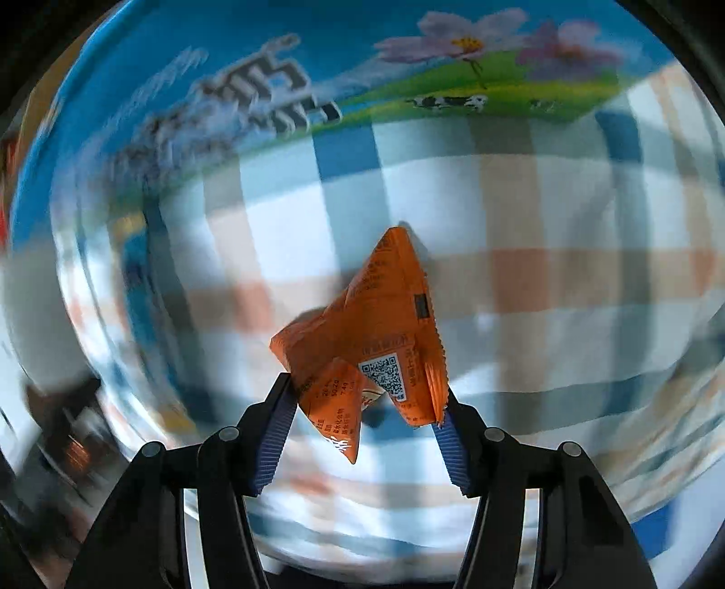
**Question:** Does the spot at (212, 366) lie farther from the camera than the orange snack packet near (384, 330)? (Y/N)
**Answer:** Y

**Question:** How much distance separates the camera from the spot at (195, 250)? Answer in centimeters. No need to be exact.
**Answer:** 14 cm

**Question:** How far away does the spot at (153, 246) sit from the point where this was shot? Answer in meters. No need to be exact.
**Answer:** 0.15 m

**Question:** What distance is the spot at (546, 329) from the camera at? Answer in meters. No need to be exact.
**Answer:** 0.11 m

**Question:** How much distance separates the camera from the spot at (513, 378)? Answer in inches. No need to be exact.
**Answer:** 5 in

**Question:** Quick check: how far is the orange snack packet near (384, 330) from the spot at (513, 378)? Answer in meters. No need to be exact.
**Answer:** 0.08 m

